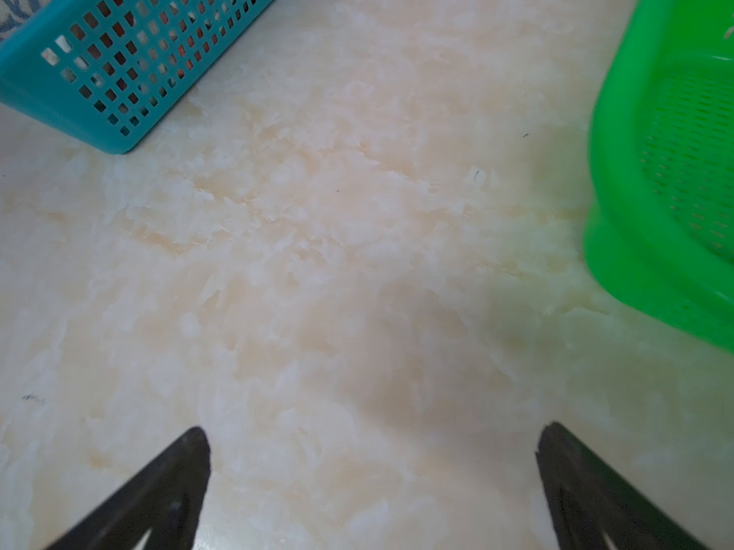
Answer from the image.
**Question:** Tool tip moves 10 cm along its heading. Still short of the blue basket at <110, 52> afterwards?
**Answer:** yes

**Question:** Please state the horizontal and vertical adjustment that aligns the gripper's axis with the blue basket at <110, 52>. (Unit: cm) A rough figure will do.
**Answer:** You'd move 17 cm to the left and 10 cm up.

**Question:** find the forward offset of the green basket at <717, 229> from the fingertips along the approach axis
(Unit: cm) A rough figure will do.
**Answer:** 12 cm forward.

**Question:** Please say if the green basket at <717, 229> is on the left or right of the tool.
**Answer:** I'd say right.

